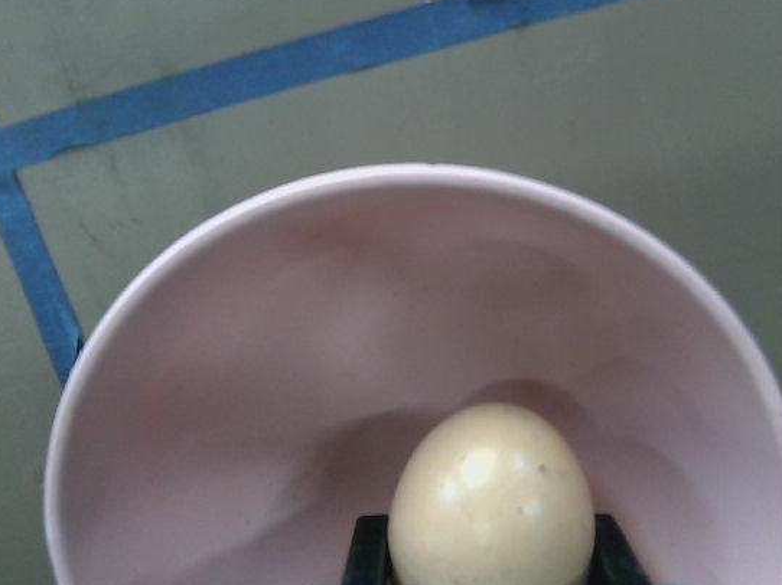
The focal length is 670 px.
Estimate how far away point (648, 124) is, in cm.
15.4
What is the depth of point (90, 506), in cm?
12.5
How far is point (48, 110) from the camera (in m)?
0.16
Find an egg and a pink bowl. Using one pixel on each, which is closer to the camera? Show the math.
Egg: at (491, 535), depth ≈ 12.6 cm
Pink bowl: at (253, 395), depth ≈ 16.0 cm
Compare the depths: 12.6 < 16.0
Answer: egg
